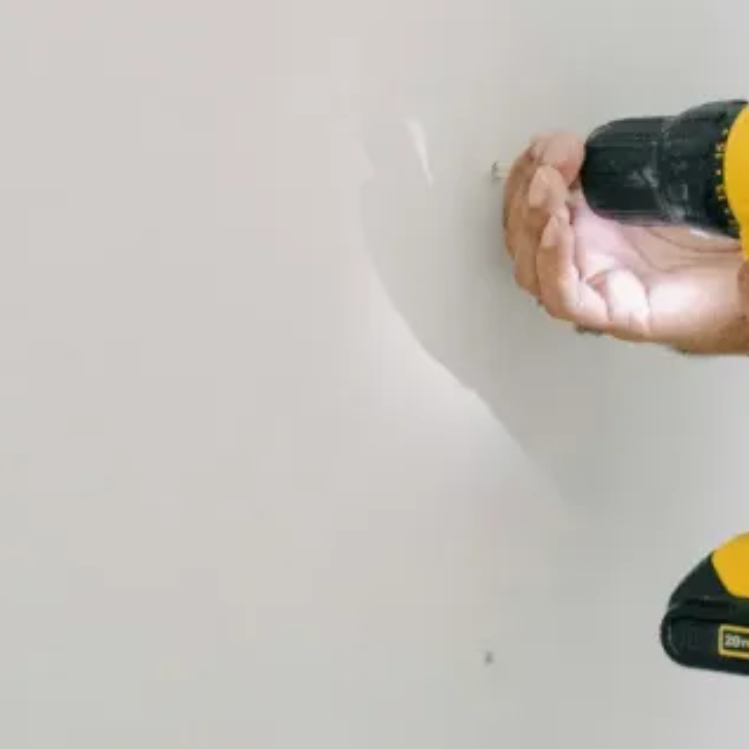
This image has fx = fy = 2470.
the black drill chuck distance from viewpoint (cm): 99.3
the black drill chuck grip opening (cm): 4.2
